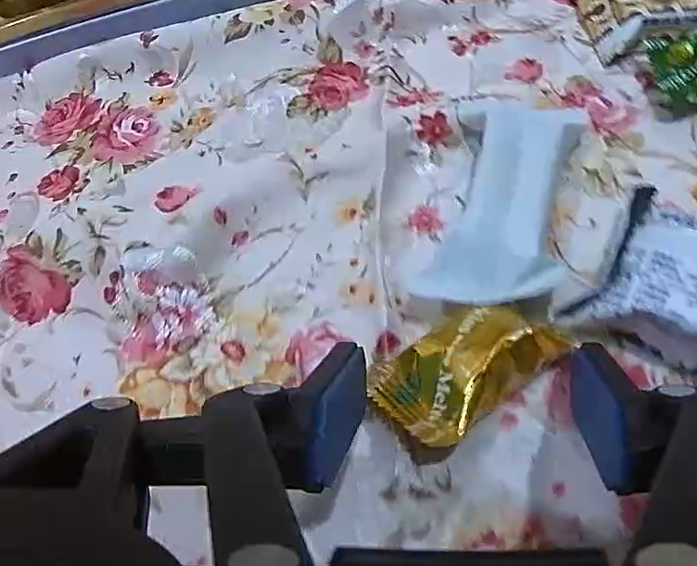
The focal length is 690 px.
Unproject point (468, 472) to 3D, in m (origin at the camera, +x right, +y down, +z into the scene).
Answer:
(0.028, 0.047, 0.165)

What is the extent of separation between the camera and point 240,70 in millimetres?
248

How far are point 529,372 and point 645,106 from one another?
0.371 ft

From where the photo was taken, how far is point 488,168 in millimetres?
187

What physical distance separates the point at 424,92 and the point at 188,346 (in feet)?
0.389

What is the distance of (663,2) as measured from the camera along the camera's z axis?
0.222 m

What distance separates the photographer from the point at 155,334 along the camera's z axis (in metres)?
0.194

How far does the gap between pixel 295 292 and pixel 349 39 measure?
4.23 inches

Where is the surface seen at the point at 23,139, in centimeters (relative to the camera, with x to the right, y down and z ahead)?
(-13.1, -5.2, 24.9)

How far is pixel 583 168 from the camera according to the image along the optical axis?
0.209 meters

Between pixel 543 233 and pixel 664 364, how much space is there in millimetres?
49

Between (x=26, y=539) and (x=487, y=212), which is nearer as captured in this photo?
(x=26, y=539)

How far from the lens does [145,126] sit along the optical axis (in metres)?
0.242

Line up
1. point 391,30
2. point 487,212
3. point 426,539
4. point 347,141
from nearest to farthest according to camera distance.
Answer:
point 426,539, point 487,212, point 347,141, point 391,30

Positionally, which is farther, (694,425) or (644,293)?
(644,293)

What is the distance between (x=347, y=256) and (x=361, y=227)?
11mm

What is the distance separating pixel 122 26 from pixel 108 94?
2.8cm

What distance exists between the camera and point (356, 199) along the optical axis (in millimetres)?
211

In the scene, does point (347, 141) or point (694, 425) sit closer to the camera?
point (694, 425)

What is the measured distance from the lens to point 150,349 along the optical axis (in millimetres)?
192

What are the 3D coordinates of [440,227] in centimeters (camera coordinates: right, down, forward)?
(2.7, -1.6, 20.3)

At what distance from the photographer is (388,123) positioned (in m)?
0.226

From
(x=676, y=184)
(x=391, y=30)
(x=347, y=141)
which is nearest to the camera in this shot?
(x=676, y=184)
